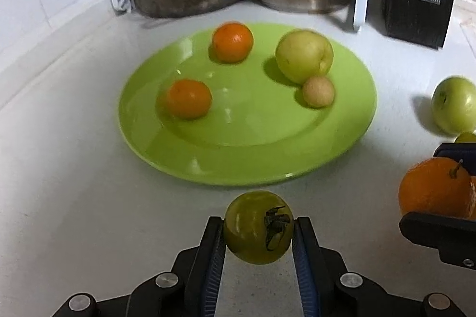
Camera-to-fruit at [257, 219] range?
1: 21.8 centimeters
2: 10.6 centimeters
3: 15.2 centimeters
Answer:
2
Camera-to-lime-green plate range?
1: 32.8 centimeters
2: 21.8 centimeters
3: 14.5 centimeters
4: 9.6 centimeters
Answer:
2
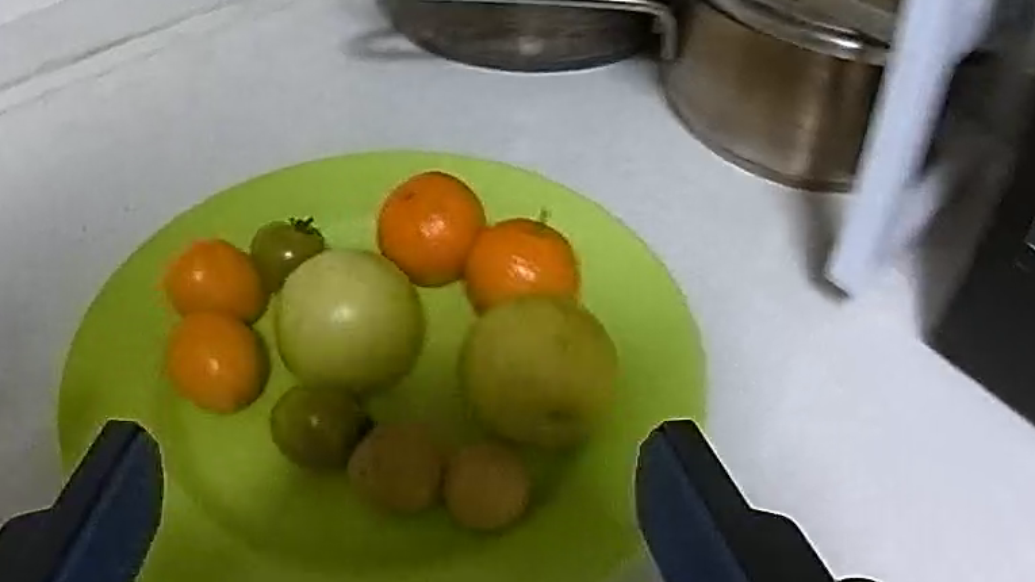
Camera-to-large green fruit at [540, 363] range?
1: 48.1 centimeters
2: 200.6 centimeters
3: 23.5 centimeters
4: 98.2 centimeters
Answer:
3
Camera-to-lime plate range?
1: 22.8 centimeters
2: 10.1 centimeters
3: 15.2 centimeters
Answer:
1
